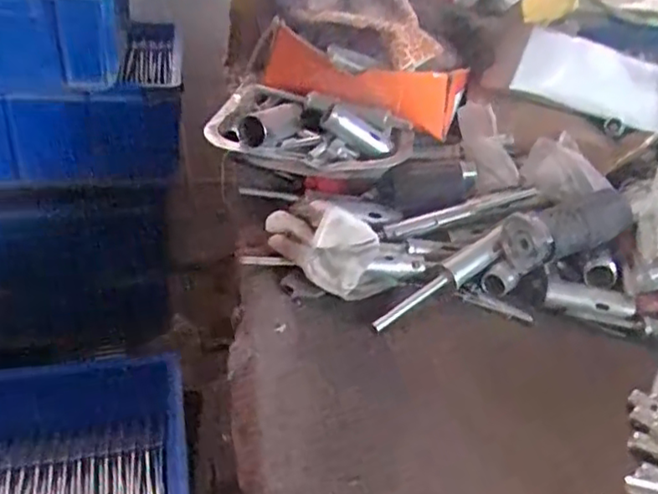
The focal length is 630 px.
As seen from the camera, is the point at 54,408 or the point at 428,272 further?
the point at 54,408

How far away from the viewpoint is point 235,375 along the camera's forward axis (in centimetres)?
41.5

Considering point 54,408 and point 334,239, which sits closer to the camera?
point 334,239

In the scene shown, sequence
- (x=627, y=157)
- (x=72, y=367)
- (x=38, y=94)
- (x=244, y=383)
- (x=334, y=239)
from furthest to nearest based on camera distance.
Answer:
(x=38, y=94) → (x=72, y=367) → (x=627, y=157) → (x=334, y=239) → (x=244, y=383)

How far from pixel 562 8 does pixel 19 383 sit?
25.73 inches

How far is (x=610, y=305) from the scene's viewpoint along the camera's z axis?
49.2 cm

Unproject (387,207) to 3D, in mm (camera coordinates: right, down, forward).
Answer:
(52, -35, 560)

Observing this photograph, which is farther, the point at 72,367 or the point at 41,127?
the point at 41,127

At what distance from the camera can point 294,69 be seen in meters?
0.691

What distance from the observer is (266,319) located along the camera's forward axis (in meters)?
0.448

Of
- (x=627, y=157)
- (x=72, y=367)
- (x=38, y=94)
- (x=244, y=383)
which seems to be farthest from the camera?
(x=38, y=94)

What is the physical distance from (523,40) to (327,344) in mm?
366

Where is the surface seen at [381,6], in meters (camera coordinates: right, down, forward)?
(0.050, -0.232, 0.600)

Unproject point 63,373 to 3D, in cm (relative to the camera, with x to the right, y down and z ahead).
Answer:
(-26.9, 12.7, 65.6)

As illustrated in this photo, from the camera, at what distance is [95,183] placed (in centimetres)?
85.2

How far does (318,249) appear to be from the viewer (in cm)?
46.6

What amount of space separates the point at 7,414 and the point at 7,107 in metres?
0.403

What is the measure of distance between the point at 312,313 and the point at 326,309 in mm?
11

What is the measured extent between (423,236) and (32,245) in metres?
0.630

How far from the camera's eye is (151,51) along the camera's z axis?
99.1 cm

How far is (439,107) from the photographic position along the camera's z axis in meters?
0.633

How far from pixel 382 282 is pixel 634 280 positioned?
0.200m

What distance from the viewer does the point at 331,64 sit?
58.0cm
